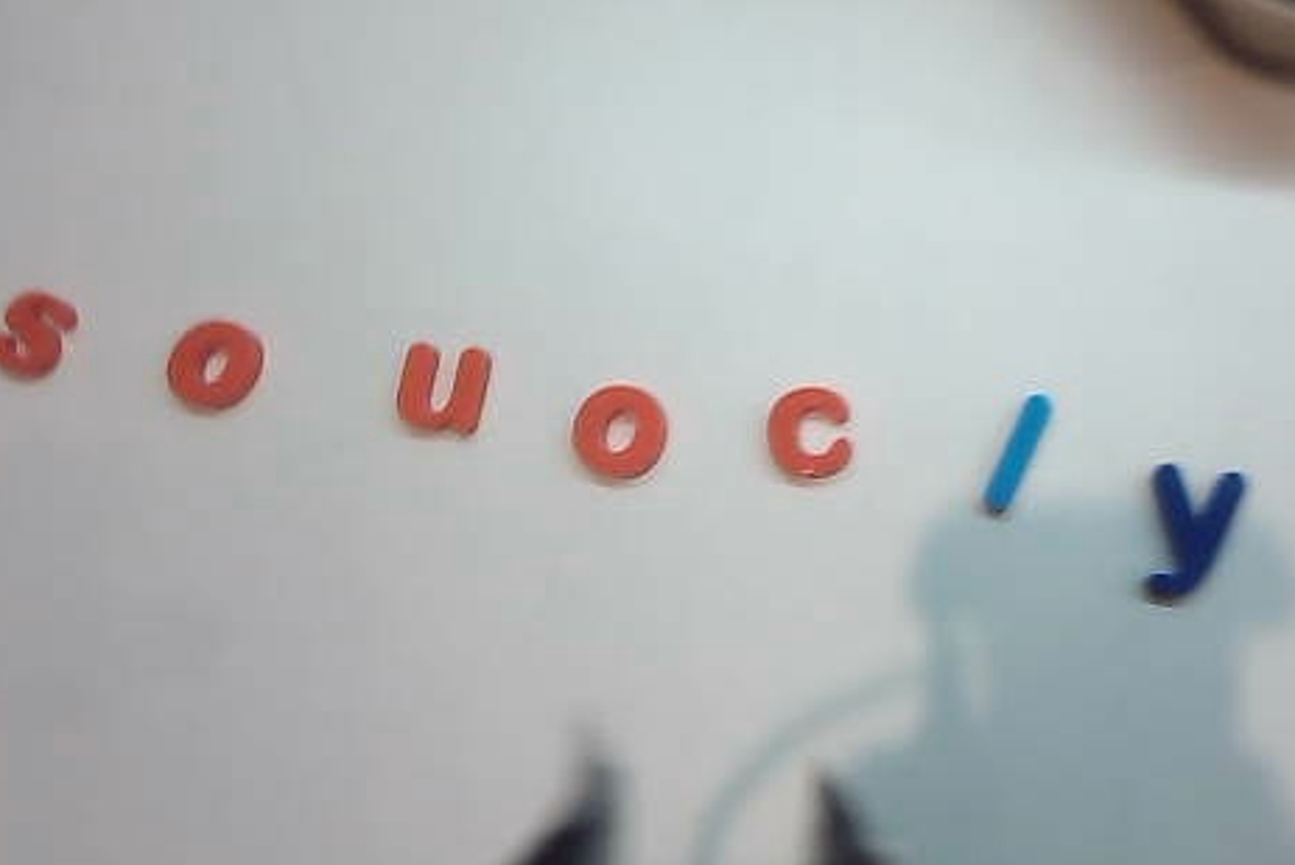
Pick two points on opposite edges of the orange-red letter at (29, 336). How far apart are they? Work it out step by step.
Real size ~ 2.4 cm
Edge pixels: (10, 374), (52, 295)
Apparent size = sqrt((52 - 10)**2 + (374 - 295)**2) = 89 px
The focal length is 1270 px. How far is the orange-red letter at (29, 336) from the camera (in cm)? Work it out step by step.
Distance = focal length * real size / apparent size = 1270 * 2.4 / 89 = 34.2 cm
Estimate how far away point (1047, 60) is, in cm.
37.1
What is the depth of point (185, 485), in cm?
34.3
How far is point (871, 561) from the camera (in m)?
0.320
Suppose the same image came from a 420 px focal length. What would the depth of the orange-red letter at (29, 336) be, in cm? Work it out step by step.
Distance = focal length * real size / apparent size = 420 * 2.4 / 89 = 11.3 cm
